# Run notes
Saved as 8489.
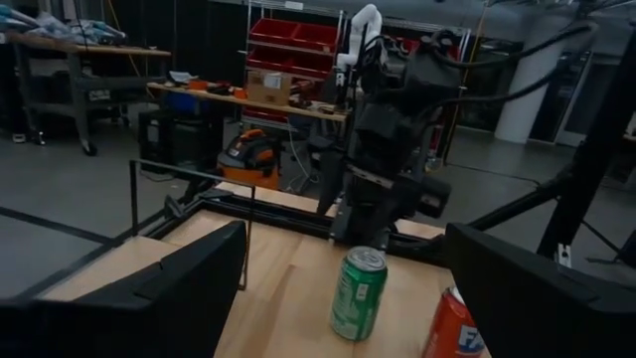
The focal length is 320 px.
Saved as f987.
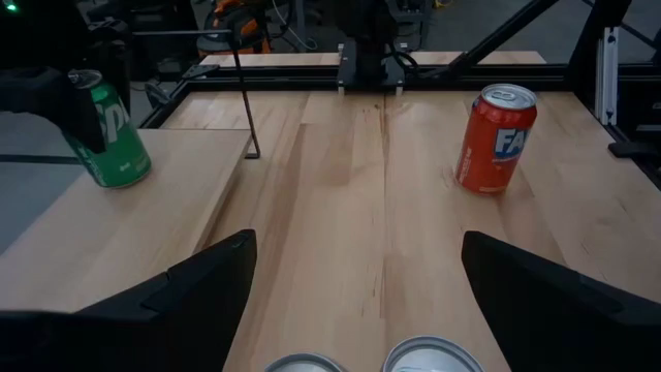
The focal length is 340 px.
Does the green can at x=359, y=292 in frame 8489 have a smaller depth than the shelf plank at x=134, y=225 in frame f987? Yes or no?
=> no
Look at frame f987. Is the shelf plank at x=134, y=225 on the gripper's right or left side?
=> left
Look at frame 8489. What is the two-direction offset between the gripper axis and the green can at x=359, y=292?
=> 3.9 centimeters to the right, then 22.0 centimeters down
